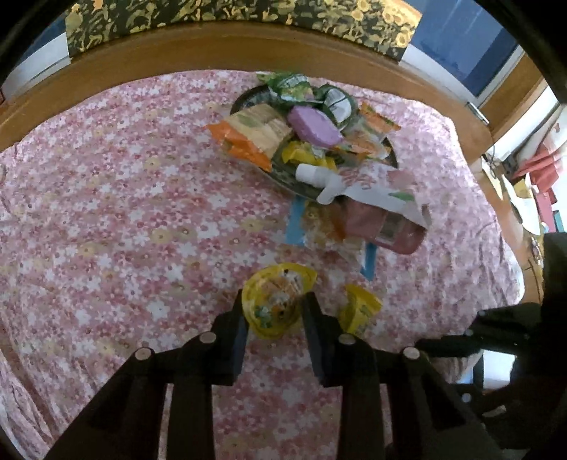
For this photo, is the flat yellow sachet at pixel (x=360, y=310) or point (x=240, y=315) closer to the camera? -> point (x=240, y=315)
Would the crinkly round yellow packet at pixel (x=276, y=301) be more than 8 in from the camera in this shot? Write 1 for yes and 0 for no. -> 0
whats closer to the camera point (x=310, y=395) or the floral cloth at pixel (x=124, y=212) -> point (x=310, y=395)
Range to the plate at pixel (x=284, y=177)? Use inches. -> 6.4 in
